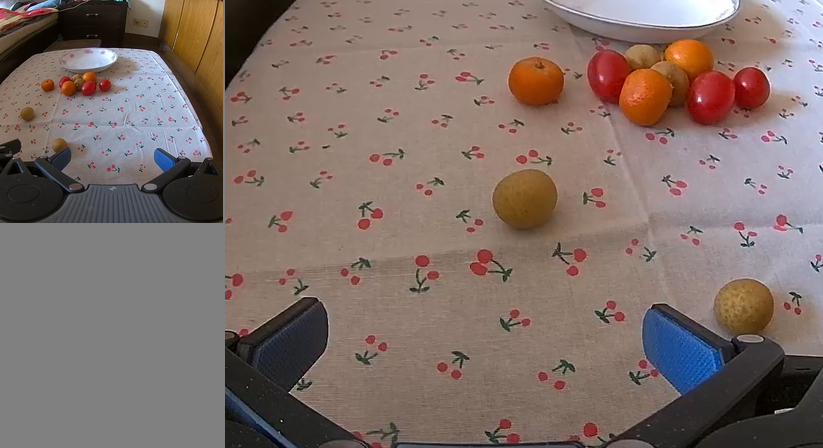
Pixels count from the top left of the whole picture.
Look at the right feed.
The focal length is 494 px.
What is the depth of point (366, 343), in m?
0.20
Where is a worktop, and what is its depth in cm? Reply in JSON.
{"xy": [386, 119], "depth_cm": 29.8}
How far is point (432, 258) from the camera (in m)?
0.23
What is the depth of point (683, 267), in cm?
21.8
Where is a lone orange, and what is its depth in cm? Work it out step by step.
Pixel: (536, 80)
Edge pixels: (507, 81), (563, 81)
Span in the image = 563 − 507 = 56 px
Real span ≈ 3.5 cm
Distance from the camera = focal length × real span ÷ span in the image = 494 × 3.5 ÷ 56 = 30.9 cm
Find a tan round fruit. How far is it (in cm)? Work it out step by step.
Pixel: (525, 199)
Edge pixels: (492, 200), (558, 200)
Span in the image = 558 − 492 = 66 px
Real span ≈ 3.1 cm
Distance from the camera = focal length × real span ÷ span in the image = 494 × 3.1 ÷ 66 = 23.2 cm
